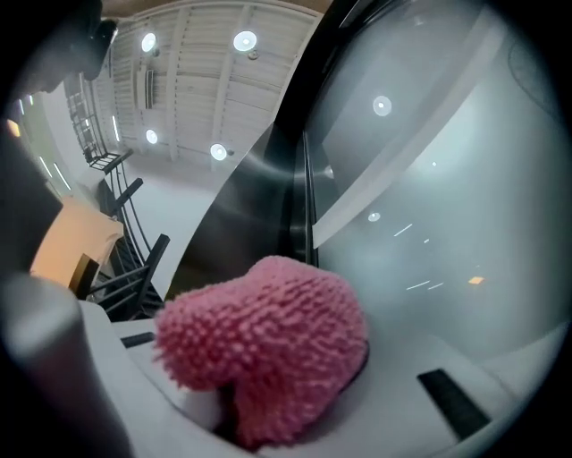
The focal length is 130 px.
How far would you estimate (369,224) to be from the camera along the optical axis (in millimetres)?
132

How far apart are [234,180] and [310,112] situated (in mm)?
747

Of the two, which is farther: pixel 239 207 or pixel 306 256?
pixel 239 207

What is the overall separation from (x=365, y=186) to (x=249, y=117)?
15.003 feet

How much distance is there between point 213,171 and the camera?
4.553 meters

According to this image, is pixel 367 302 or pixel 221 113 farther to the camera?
pixel 221 113

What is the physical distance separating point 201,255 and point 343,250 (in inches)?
10.18

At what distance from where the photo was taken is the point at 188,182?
12.926 feet

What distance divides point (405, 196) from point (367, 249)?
0.062m

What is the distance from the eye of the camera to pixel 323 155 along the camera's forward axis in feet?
1.011

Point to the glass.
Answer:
[447,178]

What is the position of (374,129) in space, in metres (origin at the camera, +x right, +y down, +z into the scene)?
(0.130, -0.145, 0.149)

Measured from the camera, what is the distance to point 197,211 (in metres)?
3.719

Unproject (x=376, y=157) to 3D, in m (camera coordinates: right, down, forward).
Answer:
(0.114, -0.089, 0.140)

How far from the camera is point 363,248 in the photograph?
5.14 inches

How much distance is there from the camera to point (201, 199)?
12.907 ft

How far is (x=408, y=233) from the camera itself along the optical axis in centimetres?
8.7

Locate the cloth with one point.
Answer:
[267, 344]

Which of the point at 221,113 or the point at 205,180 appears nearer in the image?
the point at 221,113
